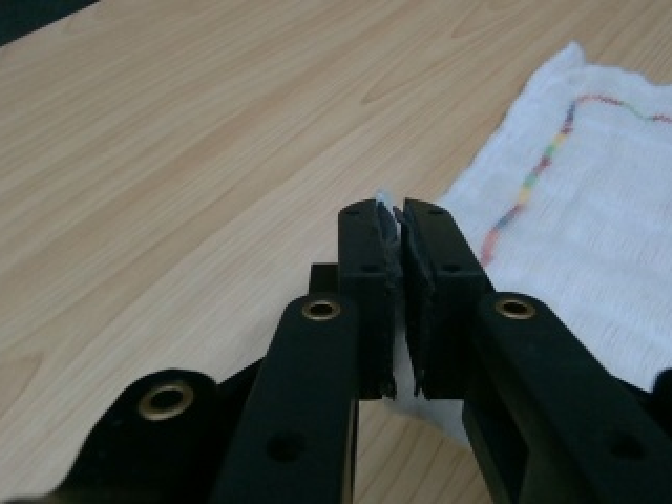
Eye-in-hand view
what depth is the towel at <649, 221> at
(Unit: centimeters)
18.3 cm
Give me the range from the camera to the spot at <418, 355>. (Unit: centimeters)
8.6 cm
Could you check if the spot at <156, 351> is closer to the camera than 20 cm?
yes
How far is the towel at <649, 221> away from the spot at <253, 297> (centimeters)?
16.5 cm
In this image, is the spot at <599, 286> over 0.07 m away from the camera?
yes
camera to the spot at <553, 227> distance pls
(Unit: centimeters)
18.3 cm
